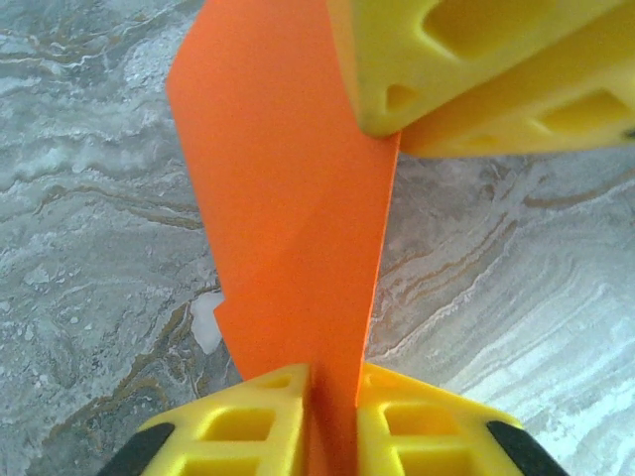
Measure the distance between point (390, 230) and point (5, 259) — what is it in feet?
0.489

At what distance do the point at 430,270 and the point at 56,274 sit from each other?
13.6 centimetres

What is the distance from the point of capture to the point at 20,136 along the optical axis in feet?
0.561

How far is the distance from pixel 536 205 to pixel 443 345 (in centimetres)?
5.2

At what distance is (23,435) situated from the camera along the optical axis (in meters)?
0.127

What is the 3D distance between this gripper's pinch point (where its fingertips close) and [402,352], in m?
0.031

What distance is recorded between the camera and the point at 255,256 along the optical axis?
0.374 ft

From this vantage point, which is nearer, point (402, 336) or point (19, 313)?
point (402, 336)

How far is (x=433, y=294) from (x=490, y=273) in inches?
0.72

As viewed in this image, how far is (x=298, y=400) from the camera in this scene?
2.80 inches

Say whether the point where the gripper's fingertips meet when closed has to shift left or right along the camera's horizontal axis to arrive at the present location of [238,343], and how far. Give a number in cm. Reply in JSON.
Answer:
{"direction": "left", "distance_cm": 2.7}

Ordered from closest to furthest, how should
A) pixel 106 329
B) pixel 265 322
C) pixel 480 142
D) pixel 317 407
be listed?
1. pixel 480 142
2. pixel 317 407
3. pixel 265 322
4. pixel 106 329

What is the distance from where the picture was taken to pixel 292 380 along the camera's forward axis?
79mm

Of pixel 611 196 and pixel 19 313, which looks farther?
pixel 19 313

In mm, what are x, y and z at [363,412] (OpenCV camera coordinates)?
(7, 30, 67)

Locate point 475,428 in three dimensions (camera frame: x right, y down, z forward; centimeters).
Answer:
(2.4, 3.0, 6.0)

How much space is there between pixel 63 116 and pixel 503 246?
0.186 metres

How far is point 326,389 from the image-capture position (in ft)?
0.280

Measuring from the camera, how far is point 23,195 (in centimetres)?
16.0

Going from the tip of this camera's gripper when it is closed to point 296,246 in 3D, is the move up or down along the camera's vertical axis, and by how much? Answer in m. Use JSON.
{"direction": "up", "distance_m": 0.033}

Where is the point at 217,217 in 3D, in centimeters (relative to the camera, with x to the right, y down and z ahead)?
(-3.5, -0.7, 13.2)

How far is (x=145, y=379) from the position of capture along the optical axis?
126mm

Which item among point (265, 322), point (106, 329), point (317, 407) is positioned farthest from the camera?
point (106, 329)

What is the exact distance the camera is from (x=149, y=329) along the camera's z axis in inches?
5.16

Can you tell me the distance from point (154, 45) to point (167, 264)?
10.5cm

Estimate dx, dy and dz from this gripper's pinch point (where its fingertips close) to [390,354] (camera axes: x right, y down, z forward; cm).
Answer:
(1.9, -0.1, 2.2)

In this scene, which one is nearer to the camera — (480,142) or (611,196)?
(480,142)
